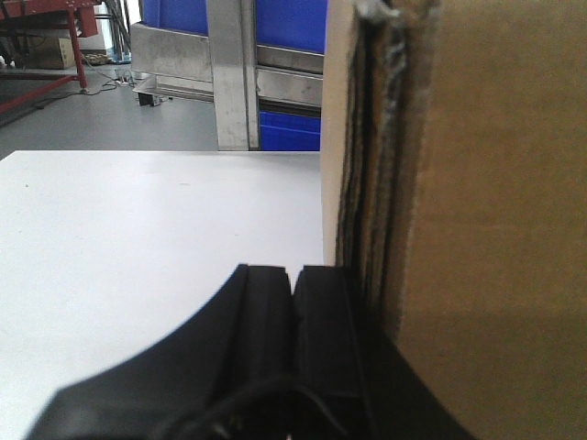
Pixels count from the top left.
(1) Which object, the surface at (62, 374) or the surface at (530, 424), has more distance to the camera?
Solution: surface at (62, 374)
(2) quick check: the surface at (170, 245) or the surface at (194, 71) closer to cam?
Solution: surface at (170, 245)
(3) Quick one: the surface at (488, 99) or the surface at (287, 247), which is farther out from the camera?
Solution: surface at (287, 247)
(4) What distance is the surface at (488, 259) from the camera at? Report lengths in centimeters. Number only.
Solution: 8.9
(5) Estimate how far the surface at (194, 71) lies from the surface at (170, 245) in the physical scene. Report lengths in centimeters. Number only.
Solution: 35.6
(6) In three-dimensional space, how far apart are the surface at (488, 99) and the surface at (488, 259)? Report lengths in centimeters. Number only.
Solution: 3.1
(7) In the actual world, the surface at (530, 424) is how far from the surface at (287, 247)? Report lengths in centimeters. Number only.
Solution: 38.5
